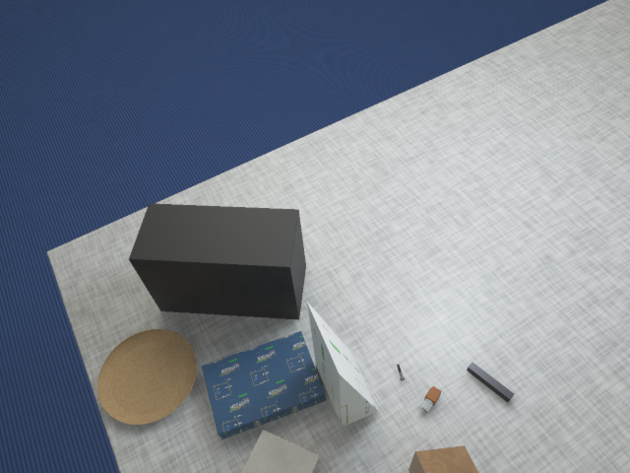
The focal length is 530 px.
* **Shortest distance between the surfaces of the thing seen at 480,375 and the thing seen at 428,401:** 5.4 cm
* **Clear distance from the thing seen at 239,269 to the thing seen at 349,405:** 7.8 cm
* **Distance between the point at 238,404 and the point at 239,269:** 18.4 cm
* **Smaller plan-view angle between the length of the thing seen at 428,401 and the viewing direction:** 42°
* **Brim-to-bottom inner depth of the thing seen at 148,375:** 0.9 cm
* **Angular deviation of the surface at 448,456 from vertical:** 42°
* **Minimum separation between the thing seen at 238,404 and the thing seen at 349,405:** 0.5 cm
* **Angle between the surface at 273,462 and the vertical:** 90°
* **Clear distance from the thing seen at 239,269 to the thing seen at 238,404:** 3.1 cm
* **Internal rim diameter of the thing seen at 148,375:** 14.2 cm
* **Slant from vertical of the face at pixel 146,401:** 90°
